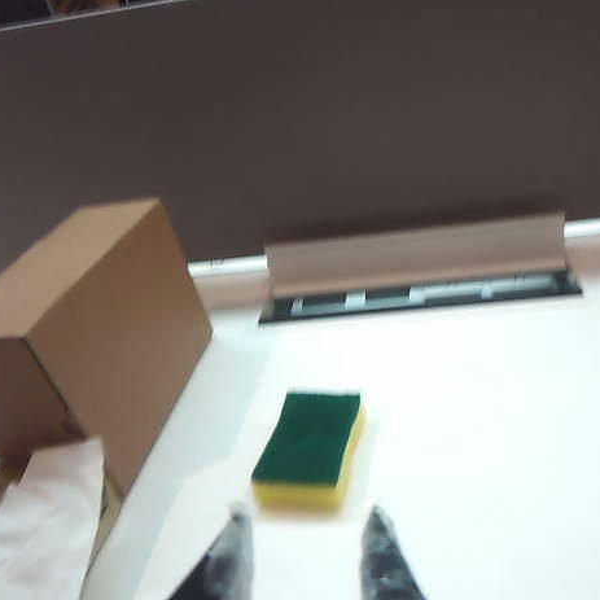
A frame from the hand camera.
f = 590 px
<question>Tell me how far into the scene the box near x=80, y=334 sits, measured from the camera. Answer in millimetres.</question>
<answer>456mm</answer>
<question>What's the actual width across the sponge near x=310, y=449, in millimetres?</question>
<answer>71mm</answer>
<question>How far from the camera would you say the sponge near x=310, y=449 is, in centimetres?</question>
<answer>47.4cm</answer>
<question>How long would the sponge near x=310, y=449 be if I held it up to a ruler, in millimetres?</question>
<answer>103mm</answer>
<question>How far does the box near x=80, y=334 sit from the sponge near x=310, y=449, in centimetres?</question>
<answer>19.9cm</answer>
